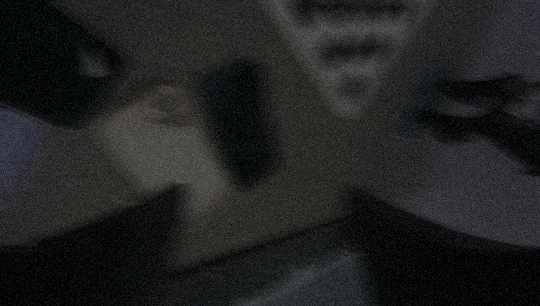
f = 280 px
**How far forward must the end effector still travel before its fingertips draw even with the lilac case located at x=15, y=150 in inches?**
1.6 inches.

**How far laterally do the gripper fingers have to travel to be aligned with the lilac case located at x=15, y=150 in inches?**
6.7 inches to the left.

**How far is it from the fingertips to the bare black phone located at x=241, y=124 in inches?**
6.2 inches.

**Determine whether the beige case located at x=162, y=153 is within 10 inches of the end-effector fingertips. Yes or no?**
Yes.

